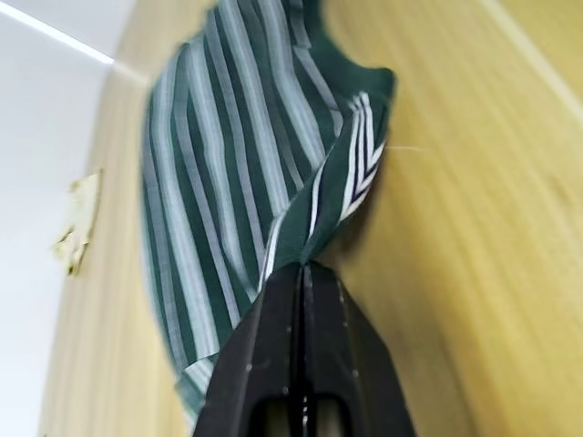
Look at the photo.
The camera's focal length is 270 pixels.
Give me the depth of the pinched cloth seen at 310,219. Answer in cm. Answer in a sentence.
The pinched cloth seen at 310,219 is at a depth of 10.5 centimetres.
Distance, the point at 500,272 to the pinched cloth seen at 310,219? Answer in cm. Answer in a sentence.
The distance of the point at 500,272 from the pinched cloth seen at 310,219 is about 6.8 centimetres.
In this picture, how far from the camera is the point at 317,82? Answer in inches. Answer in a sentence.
Relative to the camera, the point at 317,82 sits at a depth of 6.0 inches.
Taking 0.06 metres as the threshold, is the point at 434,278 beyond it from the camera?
Yes
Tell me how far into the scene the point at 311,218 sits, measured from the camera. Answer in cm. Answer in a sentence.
The point at 311,218 lies at roughly 10.5 centimetres from the camera.
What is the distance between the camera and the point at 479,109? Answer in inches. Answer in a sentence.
In this image, the depth of the point at 479,109 is roughly 4.4 inches.
